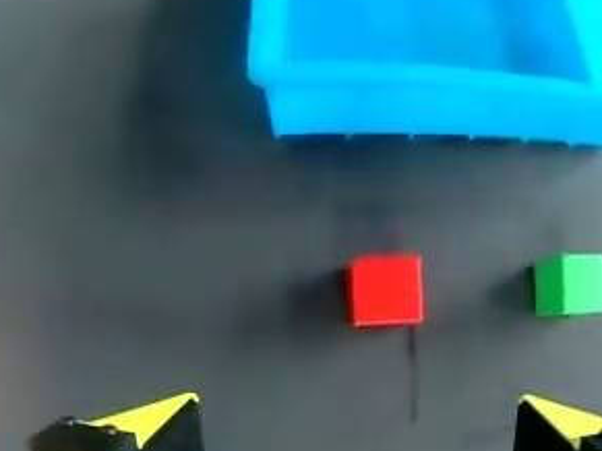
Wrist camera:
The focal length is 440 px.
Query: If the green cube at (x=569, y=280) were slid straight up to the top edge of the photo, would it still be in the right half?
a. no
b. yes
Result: b.
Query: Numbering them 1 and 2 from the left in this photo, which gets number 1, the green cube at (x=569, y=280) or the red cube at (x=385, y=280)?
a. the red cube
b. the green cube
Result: a.
